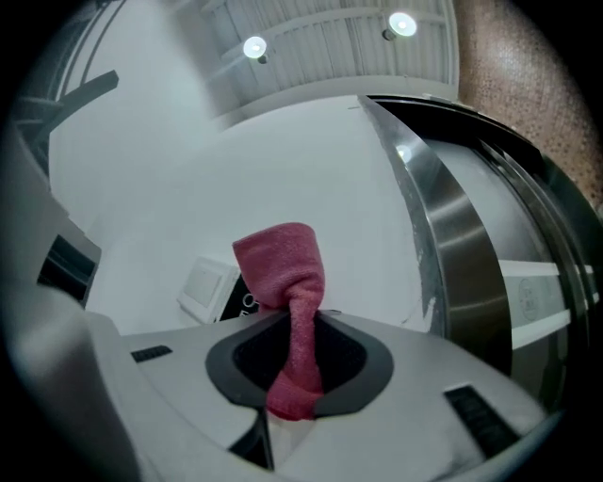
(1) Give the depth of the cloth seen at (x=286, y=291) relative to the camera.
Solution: 3.9 inches
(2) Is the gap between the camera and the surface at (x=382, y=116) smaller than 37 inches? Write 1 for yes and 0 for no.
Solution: 1
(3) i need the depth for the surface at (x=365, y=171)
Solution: 9.3 inches
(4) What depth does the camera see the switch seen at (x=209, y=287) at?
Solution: 6.2 inches
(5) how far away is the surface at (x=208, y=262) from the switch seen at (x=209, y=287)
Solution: 1.7 inches
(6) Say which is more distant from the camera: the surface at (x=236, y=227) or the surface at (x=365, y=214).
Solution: the surface at (x=236, y=227)
